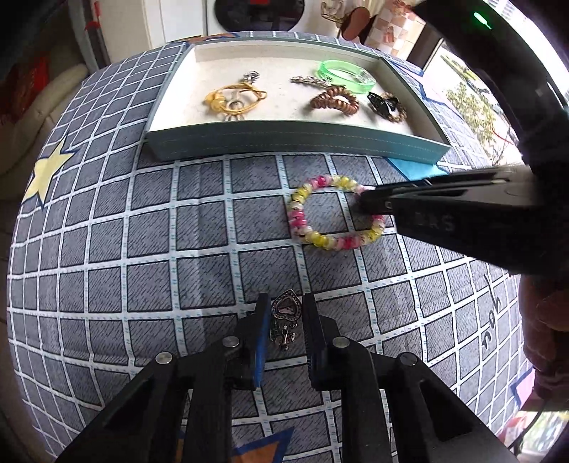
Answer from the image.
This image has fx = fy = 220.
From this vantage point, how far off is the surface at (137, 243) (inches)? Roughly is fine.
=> About 5 inches.
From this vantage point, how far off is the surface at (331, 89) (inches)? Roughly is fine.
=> About 7 inches.
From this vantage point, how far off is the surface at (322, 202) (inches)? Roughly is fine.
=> About 6 inches.
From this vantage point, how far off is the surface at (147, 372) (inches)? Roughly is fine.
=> About 2 inches.
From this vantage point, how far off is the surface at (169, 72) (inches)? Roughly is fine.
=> About 8 inches.
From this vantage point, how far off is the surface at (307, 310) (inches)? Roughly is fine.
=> About 4 inches.
